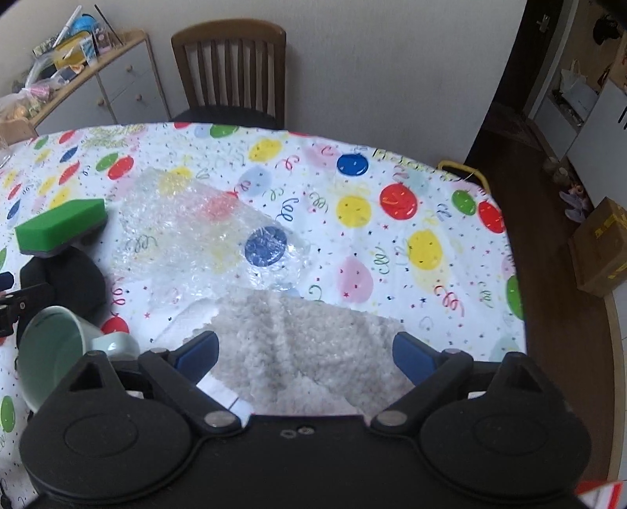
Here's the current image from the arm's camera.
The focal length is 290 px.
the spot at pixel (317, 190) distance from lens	301 millimeters
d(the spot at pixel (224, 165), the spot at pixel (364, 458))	336 millimeters
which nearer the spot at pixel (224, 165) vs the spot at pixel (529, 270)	the spot at pixel (224, 165)
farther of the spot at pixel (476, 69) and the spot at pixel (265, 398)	the spot at pixel (476, 69)
